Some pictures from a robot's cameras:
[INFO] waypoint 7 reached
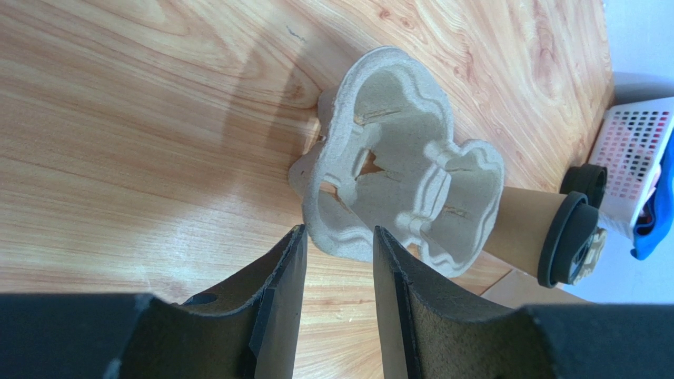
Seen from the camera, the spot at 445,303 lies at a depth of 7 centimeters.
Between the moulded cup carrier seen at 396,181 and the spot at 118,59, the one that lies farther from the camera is the moulded cup carrier seen at 396,181.
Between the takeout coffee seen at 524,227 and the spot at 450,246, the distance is 9 centimeters.
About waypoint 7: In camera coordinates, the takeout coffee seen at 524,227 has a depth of 29 centimeters.
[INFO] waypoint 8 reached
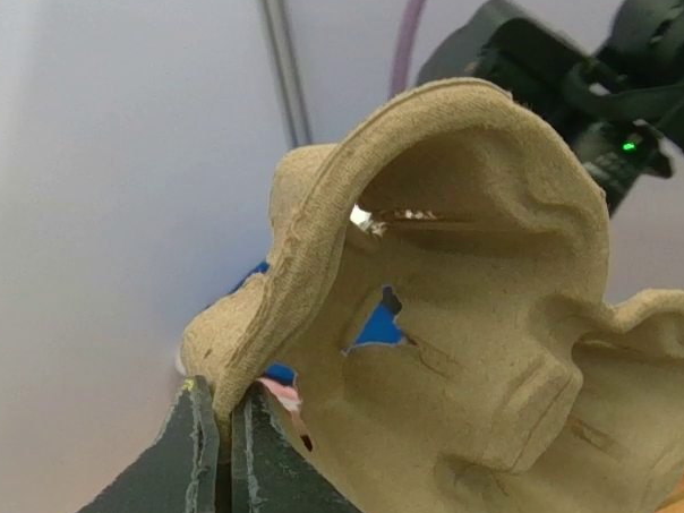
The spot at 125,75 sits 83 centimeters from the camera.
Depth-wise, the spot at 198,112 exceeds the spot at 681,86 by 60 centimeters.
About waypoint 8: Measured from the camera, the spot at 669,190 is 90 centimeters away.
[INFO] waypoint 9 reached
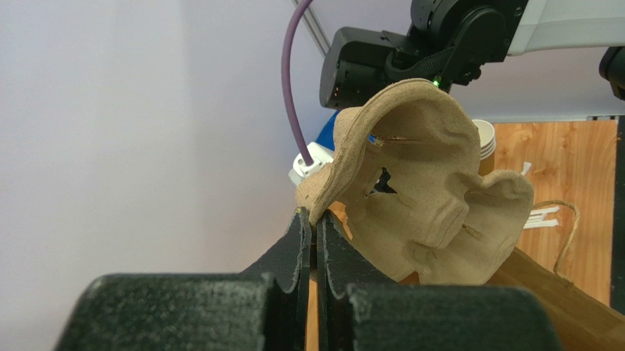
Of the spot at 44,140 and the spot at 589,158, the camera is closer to the spot at 44,140.
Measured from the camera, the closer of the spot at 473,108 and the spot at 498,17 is the spot at 498,17.
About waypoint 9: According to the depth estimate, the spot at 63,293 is 53 centimeters from the camera.
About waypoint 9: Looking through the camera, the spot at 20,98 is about 47 centimeters away.
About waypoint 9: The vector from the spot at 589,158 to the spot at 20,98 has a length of 105 centimeters.
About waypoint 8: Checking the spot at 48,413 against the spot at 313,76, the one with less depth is the spot at 48,413.
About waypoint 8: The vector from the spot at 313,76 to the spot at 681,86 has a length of 79 centimeters.
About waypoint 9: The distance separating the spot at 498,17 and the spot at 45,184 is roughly 65 centimeters.
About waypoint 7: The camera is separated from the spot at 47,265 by 13 centimeters.
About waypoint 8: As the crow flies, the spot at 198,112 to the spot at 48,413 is 42 centimeters.
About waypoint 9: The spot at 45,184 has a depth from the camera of 50 centimeters.
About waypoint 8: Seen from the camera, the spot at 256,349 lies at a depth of 12 centimeters.
